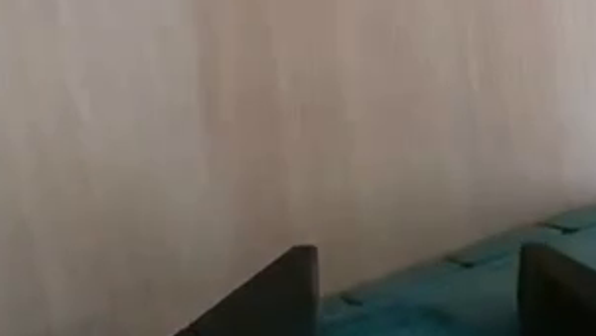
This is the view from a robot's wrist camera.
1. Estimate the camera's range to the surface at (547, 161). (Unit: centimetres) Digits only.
15.5
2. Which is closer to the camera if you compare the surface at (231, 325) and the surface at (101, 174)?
surface at (231, 325)
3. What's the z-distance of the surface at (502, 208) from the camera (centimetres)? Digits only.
15.4
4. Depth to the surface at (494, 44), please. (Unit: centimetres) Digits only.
14.8
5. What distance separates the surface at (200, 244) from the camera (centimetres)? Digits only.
14.1
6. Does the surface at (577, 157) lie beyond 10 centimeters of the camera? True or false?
True
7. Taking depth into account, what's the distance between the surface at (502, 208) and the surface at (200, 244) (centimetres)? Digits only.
7.3
